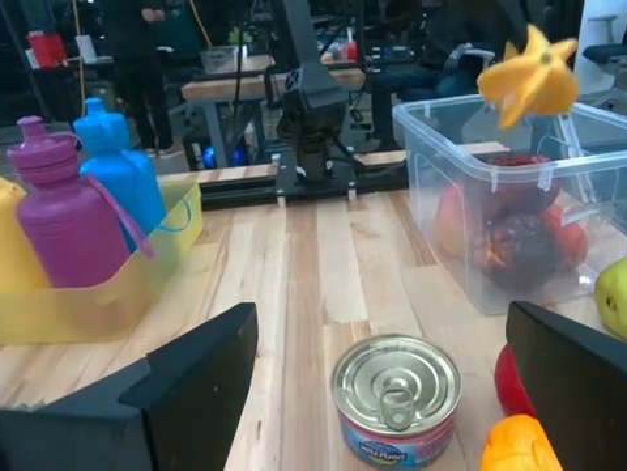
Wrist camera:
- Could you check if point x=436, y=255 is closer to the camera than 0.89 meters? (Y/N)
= Y
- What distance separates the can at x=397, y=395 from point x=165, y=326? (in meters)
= 0.256
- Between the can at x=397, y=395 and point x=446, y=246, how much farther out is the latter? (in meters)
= 0.163
